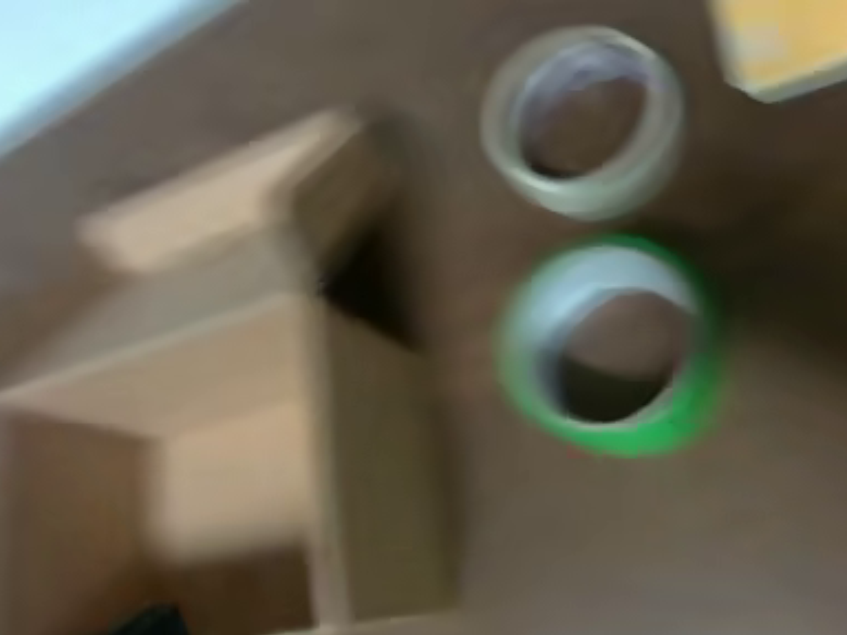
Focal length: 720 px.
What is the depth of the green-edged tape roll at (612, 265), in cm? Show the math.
Physical size ≈ 9.2 cm
Edges: (609, 237), (609, 453)
Apparent size = 453 − 237 = 216 px
Distance = focal length × physical size ÷ apparent size = 720 × 9.2 ÷ 216 = 30.7 cm
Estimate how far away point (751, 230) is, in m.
0.333
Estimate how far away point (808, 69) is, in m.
0.324
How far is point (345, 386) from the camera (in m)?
0.301
